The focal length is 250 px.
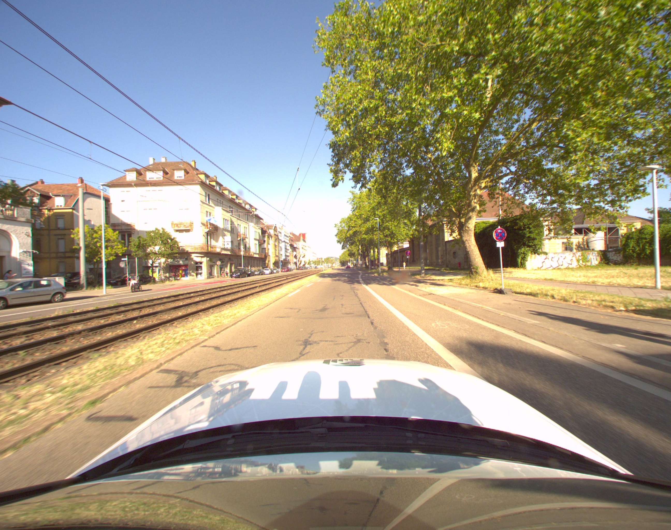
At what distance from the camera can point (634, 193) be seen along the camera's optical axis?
13.2 metres

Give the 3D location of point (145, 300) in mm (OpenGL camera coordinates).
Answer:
(-10467, -1965, -13461)

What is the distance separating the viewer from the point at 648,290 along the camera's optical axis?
9196 mm

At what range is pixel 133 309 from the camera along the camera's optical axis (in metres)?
9.71

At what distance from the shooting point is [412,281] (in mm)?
20757

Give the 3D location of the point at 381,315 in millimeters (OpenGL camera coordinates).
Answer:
(1243, -1543, -7548)

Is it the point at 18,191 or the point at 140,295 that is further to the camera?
the point at 18,191

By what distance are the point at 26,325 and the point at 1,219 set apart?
18.9m

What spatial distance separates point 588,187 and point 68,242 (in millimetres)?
64456

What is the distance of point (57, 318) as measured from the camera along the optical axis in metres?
8.43

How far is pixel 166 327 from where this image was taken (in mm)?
6796

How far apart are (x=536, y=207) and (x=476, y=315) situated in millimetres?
21071

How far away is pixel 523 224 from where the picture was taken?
24297 millimetres

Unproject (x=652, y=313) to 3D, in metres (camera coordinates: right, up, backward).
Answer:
(7.67, -1.22, -6.17)

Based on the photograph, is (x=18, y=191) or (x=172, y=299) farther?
(x=18, y=191)

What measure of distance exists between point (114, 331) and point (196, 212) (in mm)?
38984

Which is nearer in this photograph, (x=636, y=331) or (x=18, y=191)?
(x=636, y=331)

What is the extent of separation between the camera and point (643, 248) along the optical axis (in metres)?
24.8

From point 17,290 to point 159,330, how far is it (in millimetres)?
14565

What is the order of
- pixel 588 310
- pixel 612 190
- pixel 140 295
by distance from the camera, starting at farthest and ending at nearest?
pixel 140 295 → pixel 612 190 → pixel 588 310

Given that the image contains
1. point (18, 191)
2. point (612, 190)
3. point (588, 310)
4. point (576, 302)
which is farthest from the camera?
point (18, 191)

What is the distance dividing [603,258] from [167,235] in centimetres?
5277

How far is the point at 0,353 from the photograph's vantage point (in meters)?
4.79
